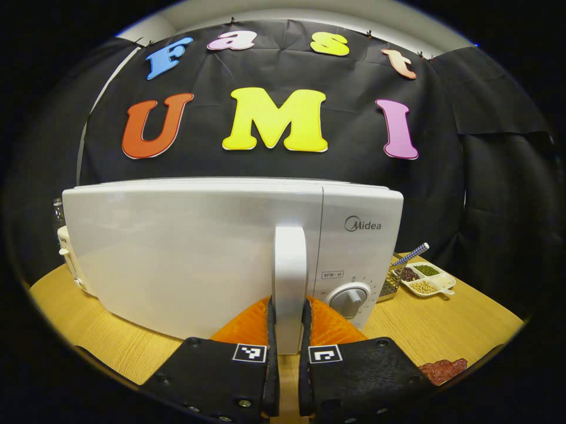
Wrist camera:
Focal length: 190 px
Prompt: What's the camera depth reading for the surface at [421, 301] in centimeters?
Response: ~26.2 centimetres

Prompt: Calculate the distance from the surface at [171, 99] to the surface at [356, 339]. Give it in centimeters.
Response: ~83.6 centimetres

Prompt: how far away is the surface at [171, 99] from the camera in this shot
Give it in centimeters.
Response: ~48.9 centimetres

Prompt: Looking at this photo, is the surface at [402, 330] or the surface at [243, 345] farther from where the picture was taken?
Response: The surface at [402, 330]

